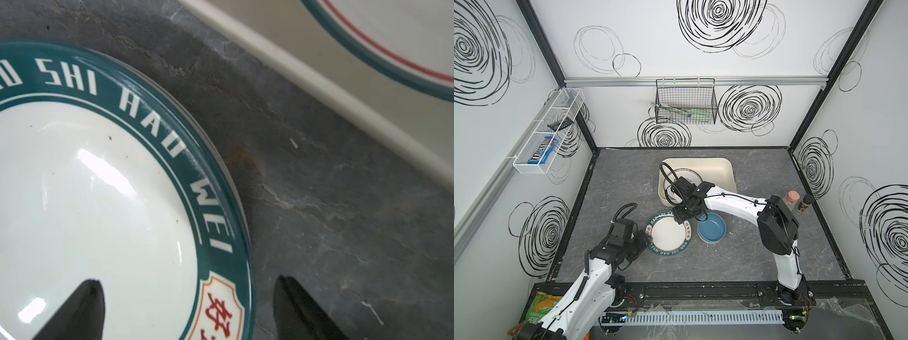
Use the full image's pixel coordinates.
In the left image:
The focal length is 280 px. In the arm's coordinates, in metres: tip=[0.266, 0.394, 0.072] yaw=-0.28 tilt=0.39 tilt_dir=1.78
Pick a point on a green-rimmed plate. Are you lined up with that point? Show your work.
Green-rimmed plate: at (63, 207)
Spot straight below the gripper: (199, 238)
Gap right in the picture ≈ -0.077 m
Gap up in the picture ≈ 0.003 m
Picture right, in the arm's axes = (cos(yaw), sin(yaw)) = (cos(-0.28), sin(-0.28)) = (0.961, -0.276)
Picture up, in the arm's axes = (-sin(yaw), cos(yaw)) = (0.276, 0.961)
Move = gap right × picture right + gap up × picture up = -0.077 × (0.961, -0.276) + 0.003 × (0.276, 0.961) = (-0.073, 0.024) m
Goal = tip + move = (0.266, 0.394) + (-0.073, 0.024) = (0.193, 0.418) m
Distance to move = √((-0.073)² + 0.024²) = 0.077 m
Lined up (within 0.02 m)? 0.077 ≥ 0.02, so no
